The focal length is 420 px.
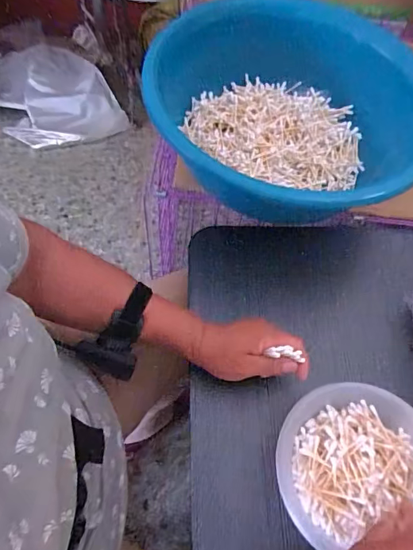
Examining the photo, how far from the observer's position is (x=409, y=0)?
2.819 feet

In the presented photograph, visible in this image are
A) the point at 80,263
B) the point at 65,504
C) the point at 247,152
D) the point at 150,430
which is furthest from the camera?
the point at 150,430

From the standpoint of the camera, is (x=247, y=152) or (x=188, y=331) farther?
(x=247, y=152)

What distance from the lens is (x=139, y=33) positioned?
1.286 m

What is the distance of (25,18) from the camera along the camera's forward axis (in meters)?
1.266

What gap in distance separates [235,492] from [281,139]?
494 millimetres

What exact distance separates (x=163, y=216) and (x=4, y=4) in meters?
0.802

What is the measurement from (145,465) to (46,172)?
0.858 m

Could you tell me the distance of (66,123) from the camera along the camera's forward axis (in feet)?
4.161

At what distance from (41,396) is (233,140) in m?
0.473

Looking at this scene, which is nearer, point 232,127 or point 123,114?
point 232,127

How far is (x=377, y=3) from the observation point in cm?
87.2

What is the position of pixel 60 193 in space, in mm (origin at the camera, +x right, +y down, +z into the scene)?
(-428, -241, 1217)

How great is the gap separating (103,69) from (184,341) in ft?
3.912

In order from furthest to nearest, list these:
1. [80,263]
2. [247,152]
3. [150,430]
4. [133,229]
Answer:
[133,229] → [150,430] → [247,152] → [80,263]

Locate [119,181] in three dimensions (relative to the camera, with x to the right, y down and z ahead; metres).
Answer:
(-0.257, -0.279, 1.230)

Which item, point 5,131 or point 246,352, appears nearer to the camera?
point 246,352

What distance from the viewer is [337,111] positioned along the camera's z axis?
0.697 metres

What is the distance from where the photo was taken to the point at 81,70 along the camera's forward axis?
1302mm

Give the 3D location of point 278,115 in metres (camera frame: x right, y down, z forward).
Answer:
(0.112, -0.250, 0.648)

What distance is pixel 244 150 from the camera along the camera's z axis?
24.16 inches

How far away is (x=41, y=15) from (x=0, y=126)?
1.195ft

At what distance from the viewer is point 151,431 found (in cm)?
85.2
